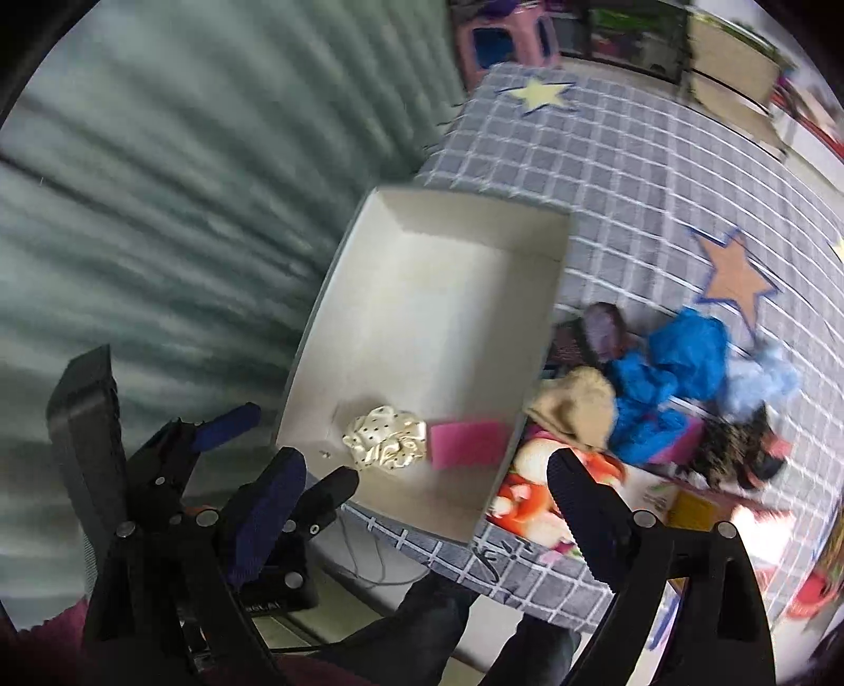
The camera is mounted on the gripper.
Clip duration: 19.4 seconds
Any idea how wide the cream dotted scrunchie located at (385, 438) is? -> 8.2 centimeters
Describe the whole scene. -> An open, pale box sits on a surface covered with a grey checkered cloth decorated with stars, with a couple of small items inside it. A pile of colorful fabric items and other objects lies to the right, and a grey-green curtain hangs on the left. Black gripper parts and a person's legs in dark pants show near the bottom.
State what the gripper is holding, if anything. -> Nothing
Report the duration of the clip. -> The clip lasts 19.4 seconds.
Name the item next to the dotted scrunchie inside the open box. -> A pink rectangular block
What's the range from the camera to the cream dotted scrunchie located at (385, 438)? -> 28.8 centimeters
